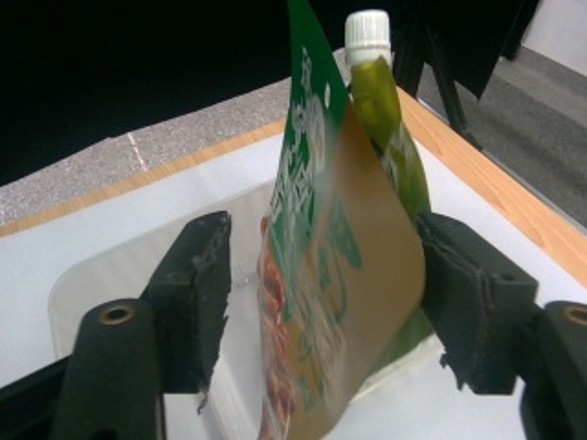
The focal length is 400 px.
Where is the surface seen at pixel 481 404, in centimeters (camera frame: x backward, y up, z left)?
(-27.5, -12.7, -12.9)

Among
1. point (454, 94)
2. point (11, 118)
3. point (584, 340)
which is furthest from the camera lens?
point (454, 94)

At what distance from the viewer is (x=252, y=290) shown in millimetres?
334

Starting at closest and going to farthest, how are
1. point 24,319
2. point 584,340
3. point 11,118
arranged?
point 584,340
point 24,319
point 11,118

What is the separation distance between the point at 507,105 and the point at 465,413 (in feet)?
4.859

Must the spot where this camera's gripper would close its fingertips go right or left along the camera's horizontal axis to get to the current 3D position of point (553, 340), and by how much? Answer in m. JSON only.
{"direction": "right", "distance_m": 0.033}

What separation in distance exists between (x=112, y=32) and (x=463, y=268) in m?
1.184

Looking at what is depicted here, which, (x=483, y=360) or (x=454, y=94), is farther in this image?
(x=454, y=94)

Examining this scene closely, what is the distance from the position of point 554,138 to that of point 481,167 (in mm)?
1158

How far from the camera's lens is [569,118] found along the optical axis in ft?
4.630

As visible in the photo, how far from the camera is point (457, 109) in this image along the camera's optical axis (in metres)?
1.309

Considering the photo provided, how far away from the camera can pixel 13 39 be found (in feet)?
3.033

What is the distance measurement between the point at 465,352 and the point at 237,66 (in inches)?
53.50

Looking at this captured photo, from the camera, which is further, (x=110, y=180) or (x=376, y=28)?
(x=110, y=180)

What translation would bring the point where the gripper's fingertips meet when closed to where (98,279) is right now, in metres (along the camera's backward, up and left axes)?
(-0.149, -0.033, 0.137)

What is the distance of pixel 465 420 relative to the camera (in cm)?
26.9

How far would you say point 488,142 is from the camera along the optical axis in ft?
4.442

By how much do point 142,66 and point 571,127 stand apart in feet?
4.661

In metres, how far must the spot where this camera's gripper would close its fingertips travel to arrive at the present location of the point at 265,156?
0.338

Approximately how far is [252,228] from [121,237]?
15.5 centimetres

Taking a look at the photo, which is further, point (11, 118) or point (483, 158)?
point (11, 118)

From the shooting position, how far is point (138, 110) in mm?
1236

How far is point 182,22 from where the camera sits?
43.32 inches

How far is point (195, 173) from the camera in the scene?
0.428m

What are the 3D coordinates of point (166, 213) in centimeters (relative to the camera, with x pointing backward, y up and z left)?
(-39.5, 0.6, 12.7)

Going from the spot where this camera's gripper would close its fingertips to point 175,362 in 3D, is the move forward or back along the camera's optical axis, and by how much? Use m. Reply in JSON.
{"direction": "back", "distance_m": 0.037}

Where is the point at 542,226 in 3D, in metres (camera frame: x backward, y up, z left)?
(-0.386, -0.006, -0.239)
